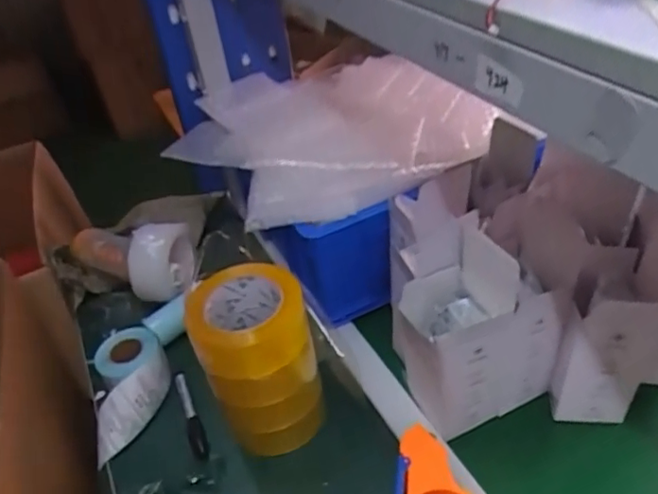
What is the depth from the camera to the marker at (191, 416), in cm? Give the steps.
Opposite edges: (179, 371), (203, 461)
Actual span across the line of sight ≈ 10.9 cm
Span in pixels = √((203 - 179)² + (461 - 371)²) = 93 px
Focal length ≈ 580 px
Distance from the camera = focal length · actual span / span in pixels = 580 · 10.9 / 93 = 68.0 cm
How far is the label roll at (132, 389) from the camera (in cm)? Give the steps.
Opposite edges: (143, 327), (98, 468)
Actual span across the line of sight ≈ 17.8 cm
Span in pixels = √((143 - 98)² + (468 - 327)²) = 148 px
Distance from the camera = focal length · actual span / span in pixels = 580 · 17.8 / 148 = 69.8 cm
